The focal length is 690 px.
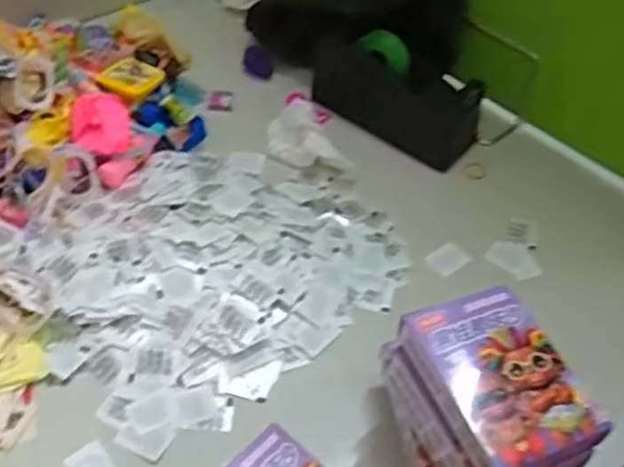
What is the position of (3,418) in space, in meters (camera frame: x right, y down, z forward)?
(-0.192, 0.115, 0.422)

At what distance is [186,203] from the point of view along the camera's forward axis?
51.4cm

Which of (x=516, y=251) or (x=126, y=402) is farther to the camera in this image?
(x=516, y=251)

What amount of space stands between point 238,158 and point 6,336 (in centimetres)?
24.2

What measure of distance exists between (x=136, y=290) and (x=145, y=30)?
12.76 inches

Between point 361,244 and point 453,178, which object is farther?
point 453,178

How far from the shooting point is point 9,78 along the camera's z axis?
51.3 centimetres

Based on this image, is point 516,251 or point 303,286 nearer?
point 303,286

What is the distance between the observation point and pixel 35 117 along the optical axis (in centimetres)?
54.0

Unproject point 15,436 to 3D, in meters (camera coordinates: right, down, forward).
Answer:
(-0.182, 0.125, 0.418)

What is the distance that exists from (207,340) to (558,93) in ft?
1.637

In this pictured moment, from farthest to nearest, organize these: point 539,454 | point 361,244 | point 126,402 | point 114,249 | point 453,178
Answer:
1. point 453,178
2. point 361,244
3. point 114,249
4. point 126,402
5. point 539,454

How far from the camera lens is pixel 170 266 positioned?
479 mm

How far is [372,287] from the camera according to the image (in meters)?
0.517

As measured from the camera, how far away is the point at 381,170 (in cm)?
60.4

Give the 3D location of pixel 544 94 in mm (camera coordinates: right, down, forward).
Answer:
(256, -154, 769)

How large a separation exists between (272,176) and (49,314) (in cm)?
21.6

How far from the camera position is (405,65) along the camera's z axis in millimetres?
590

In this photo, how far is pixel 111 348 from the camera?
45.7 centimetres

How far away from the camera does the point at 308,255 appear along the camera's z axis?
1.699ft

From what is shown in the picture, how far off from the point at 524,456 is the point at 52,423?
11.05 inches

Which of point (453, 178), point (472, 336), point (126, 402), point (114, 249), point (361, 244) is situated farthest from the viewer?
point (453, 178)

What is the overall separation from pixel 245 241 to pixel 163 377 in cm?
11.3
